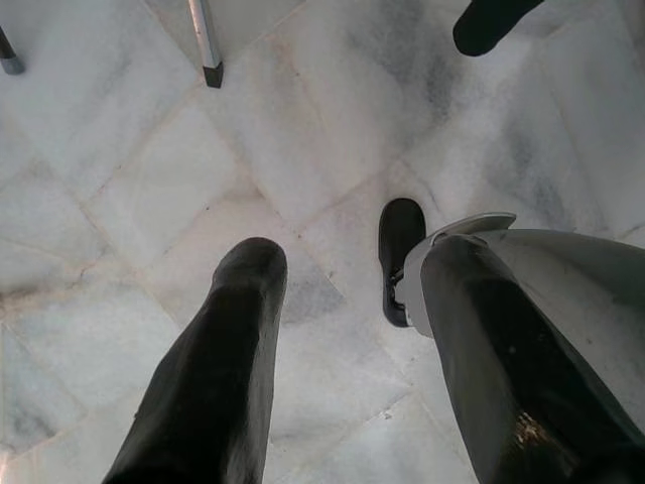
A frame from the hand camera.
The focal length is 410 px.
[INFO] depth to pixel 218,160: 630 millimeters
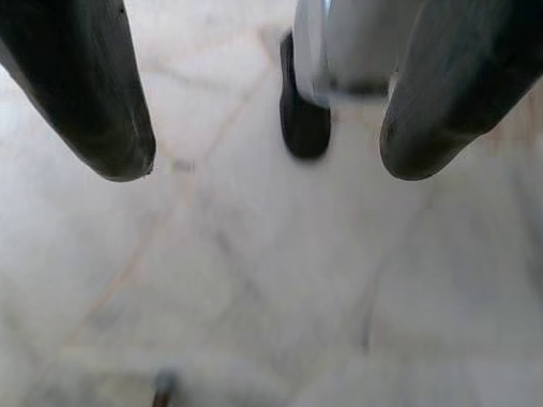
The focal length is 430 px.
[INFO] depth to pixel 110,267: 619 millimeters
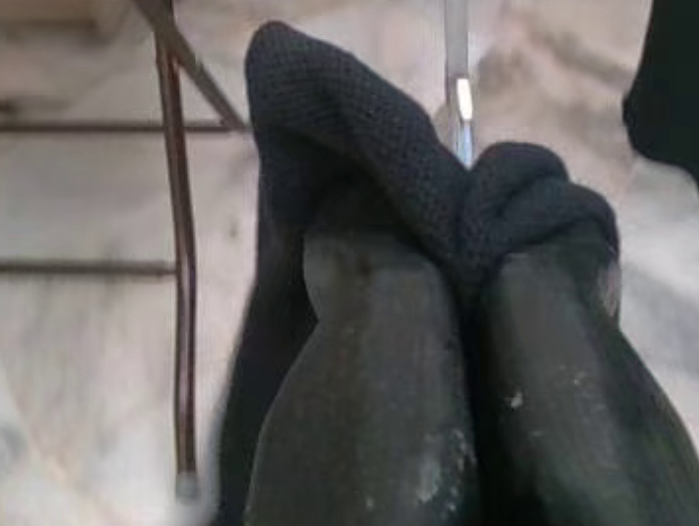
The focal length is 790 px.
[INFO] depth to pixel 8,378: 1013 millimeters
